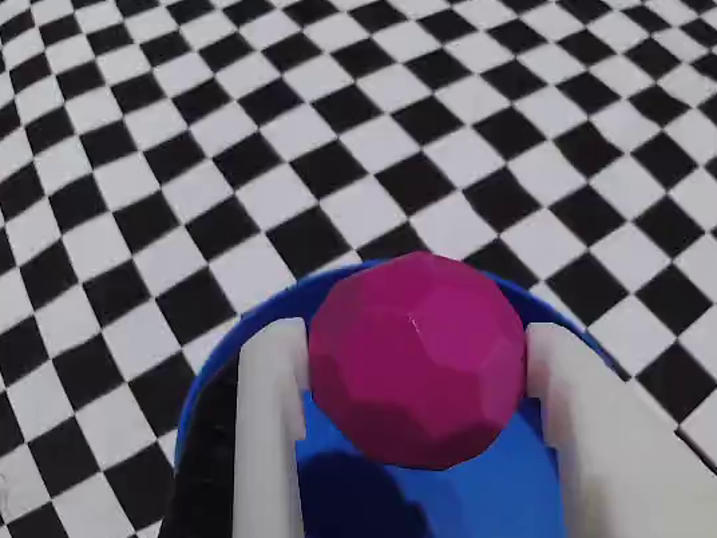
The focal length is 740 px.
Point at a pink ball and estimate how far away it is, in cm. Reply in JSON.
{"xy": [419, 339], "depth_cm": 11.0}
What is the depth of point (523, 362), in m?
0.119
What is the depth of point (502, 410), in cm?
11.4
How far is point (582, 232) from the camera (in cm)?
23.1
